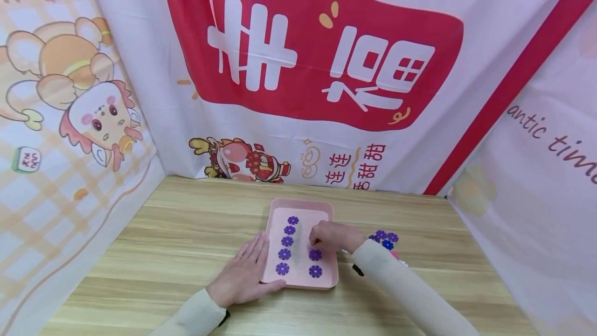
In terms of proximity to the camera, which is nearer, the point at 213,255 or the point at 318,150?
the point at 213,255

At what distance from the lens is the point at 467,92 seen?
565 millimetres

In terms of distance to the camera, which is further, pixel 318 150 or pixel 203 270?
pixel 318 150

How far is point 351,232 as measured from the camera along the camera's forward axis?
0.48 m

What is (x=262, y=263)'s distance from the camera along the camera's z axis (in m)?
0.51

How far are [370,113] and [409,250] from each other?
44.4cm

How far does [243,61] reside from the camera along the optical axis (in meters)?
0.51

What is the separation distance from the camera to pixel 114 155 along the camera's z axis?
502mm

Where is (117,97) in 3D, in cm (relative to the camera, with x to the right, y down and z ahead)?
(-42.7, -17.9, 51.6)

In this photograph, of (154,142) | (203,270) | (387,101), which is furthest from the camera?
(154,142)

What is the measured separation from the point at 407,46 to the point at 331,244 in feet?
1.68

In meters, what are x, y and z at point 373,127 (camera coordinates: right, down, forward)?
(0.208, -0.130, 0.664)

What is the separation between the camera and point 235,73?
1.780 ft

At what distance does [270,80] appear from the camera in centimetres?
55.4

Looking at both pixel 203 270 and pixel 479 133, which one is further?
pixel 479 133

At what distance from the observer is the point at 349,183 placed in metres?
0.81

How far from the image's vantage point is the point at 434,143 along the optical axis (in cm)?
69.7

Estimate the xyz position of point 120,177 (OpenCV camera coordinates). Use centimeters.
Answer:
(-43.5, 2.5, 53.3)

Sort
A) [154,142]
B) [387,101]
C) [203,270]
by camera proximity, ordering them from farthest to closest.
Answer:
[154,142] > [387,101] > [203,270]

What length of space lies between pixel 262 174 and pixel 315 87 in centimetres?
38.0

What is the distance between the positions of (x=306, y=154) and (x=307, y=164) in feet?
0.15

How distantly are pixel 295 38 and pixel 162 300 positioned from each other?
2.290 feet

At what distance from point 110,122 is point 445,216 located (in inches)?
39.08
